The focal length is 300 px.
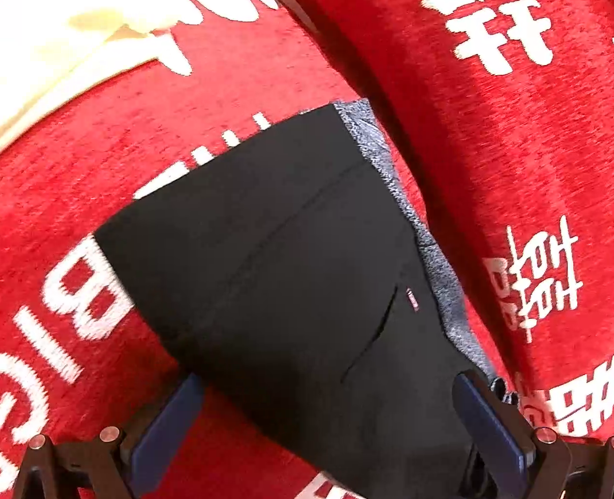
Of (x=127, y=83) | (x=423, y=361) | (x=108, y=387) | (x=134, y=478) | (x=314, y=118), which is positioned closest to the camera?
(x=134, y=478)

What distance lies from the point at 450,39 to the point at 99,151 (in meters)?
0.250

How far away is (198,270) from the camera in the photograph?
11.0 cm

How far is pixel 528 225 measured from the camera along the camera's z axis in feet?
0.829

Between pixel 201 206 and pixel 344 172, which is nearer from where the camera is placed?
pixel 201 206

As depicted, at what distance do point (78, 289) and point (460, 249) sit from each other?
354 millimetres

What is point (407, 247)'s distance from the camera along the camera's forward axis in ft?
0.597

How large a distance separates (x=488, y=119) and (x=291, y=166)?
19.3 centimetres

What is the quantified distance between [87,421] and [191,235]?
8.3 cm

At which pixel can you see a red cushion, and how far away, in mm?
(542, 146), 211 mm

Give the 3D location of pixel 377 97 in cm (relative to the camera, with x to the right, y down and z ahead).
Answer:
(6.5, -15.0, 25.9)

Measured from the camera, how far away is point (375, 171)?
0.560 ft

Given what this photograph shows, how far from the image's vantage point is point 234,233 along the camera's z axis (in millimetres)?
119

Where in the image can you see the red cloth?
(58, 205)

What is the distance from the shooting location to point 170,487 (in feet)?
0.277

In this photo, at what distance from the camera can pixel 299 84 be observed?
0.198m

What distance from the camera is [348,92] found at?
0.243m

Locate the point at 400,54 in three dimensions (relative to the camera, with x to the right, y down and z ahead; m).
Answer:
(0.074, -0.166, 0.203)

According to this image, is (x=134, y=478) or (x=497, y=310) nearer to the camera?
(x=134, y=478)
